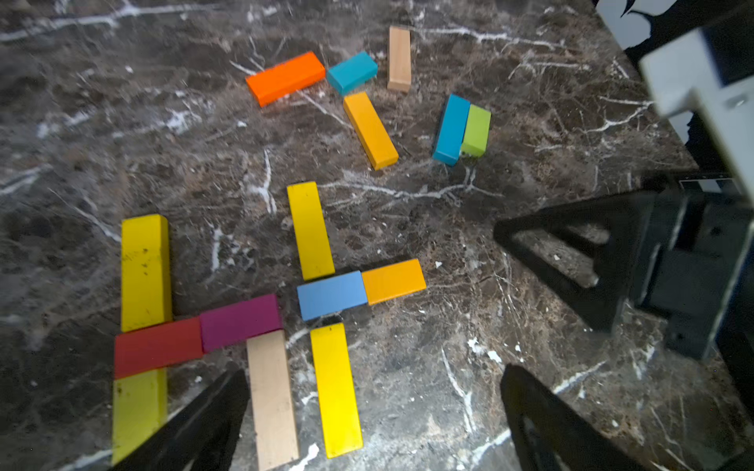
Using the gripper's own axes, the move from the fingertips to the orange block near (299, 72) is 84 mm to the left, 101 mm up and 297 mm forward.
The Euclidean distance from the gripper fingertips to the pink bar near (234, 322) is 171 mm.
Looking through the wrist camera, the vertical separation between the gripper's forward line and the yellow block near (341, 426) is 140 mm down.
Centering the tool tip on the yellow bar near (391, 282) calls for a sideways translation of 20 mm to the right.
Ignoring sideways offset, the yellow block near (341, 426) is ahead of the fingertips along the gripper's axis by 60 mm.
